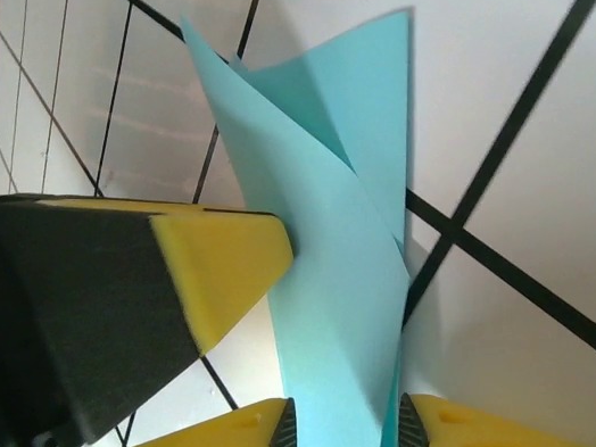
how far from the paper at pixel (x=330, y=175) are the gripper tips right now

approx. 6.3 centimeters

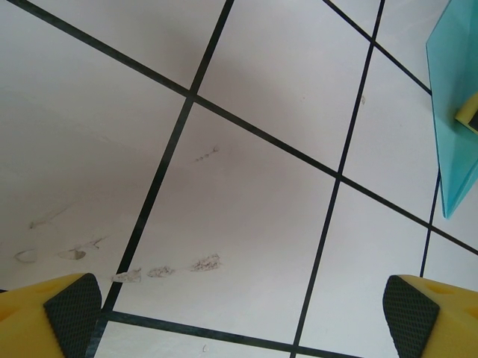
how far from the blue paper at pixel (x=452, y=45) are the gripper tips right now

approx. 27.8 centimeters

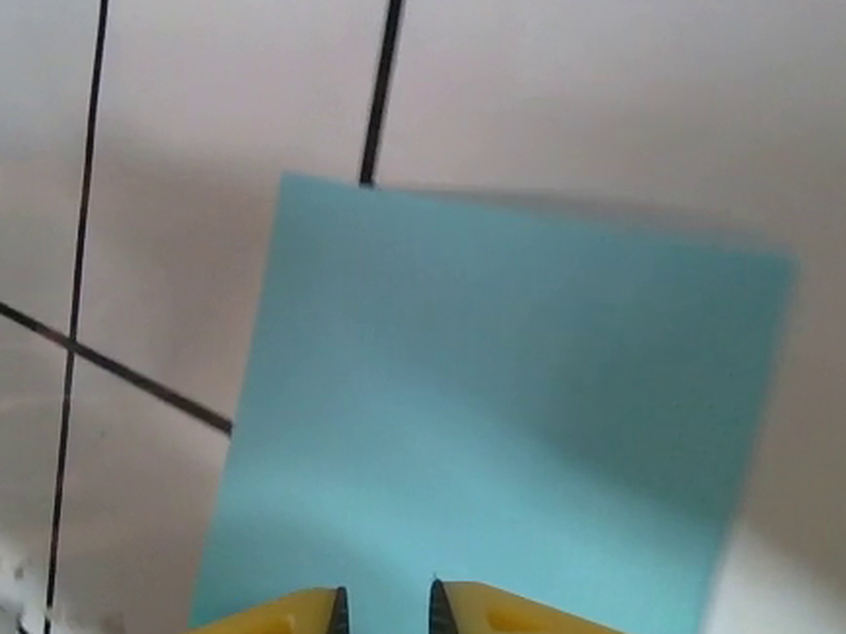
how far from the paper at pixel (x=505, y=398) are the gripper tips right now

approx. 4.6 centimeters

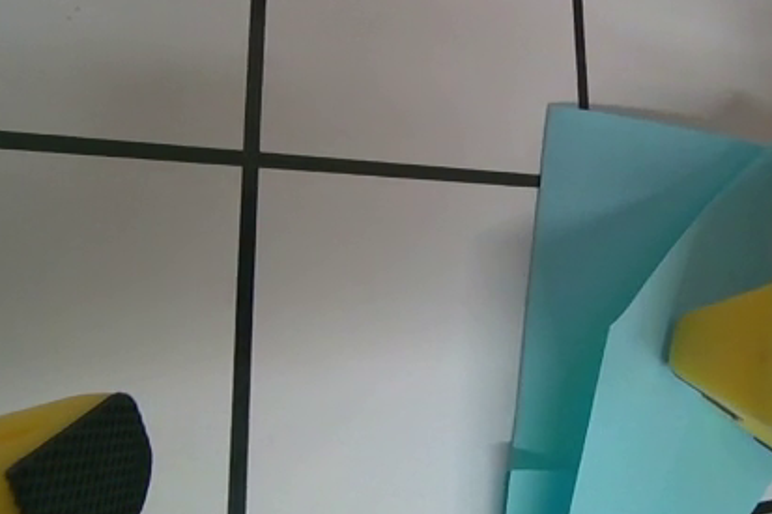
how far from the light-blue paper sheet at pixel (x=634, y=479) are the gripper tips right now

approx. 12.8 centimeters

